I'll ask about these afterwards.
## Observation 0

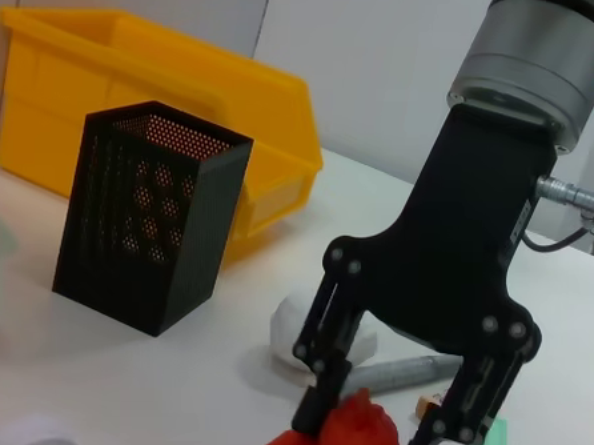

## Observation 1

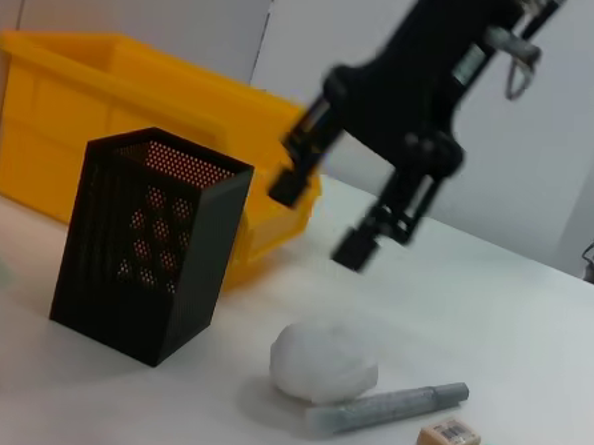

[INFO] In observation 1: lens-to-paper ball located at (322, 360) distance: 0.45 m
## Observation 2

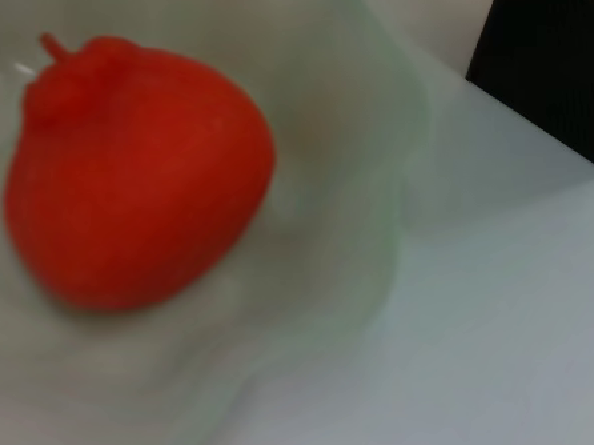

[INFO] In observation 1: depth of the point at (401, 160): 0.39 m
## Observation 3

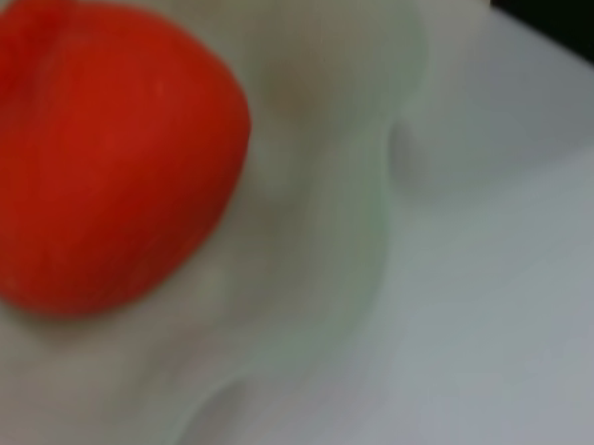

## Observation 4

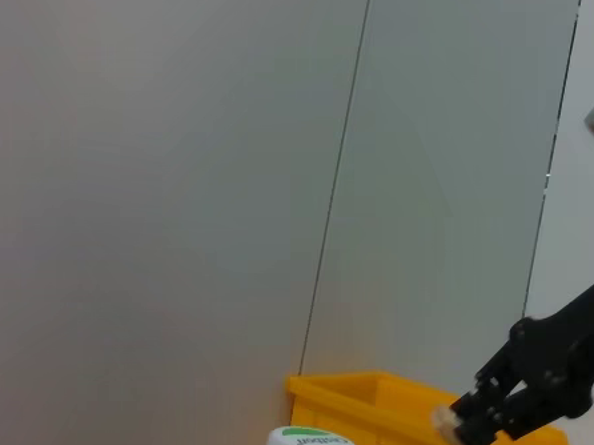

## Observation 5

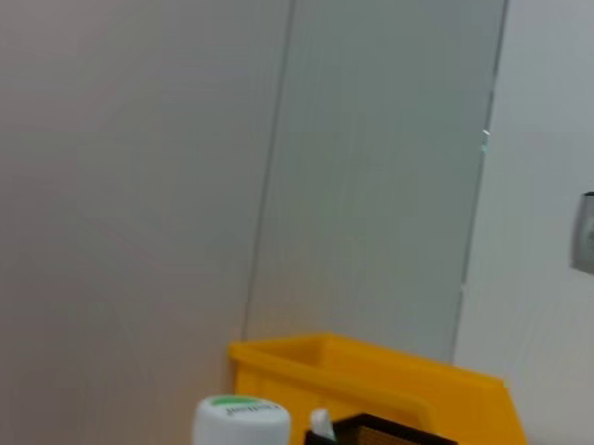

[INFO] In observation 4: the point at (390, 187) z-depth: 0.75 m
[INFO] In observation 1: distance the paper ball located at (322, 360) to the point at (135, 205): 0.13 m
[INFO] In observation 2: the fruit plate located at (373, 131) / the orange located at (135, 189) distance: 0.09 m
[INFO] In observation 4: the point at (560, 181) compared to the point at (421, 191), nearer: The point at (421, 191)
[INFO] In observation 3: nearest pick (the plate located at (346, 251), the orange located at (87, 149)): The orange
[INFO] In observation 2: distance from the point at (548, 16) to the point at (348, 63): 0.07 m
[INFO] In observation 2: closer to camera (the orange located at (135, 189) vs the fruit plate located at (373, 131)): The orange
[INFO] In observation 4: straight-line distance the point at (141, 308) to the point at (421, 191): 0.34 m
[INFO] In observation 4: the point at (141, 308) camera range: 0.56 m
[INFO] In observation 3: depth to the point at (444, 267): 0.25 m
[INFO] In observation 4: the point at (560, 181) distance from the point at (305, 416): 0.50 m
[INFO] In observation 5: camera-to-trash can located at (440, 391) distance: 0.70 m
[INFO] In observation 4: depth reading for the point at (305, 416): 0.67 m
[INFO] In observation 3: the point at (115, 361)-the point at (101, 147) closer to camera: The point at (101, 147)
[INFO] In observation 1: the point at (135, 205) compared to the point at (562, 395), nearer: The point at (135, 205)
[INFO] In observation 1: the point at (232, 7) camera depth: 0.87 m
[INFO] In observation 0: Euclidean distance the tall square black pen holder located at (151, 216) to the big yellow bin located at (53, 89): 0.19 m
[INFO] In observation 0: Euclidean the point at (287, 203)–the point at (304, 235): 0.07 m
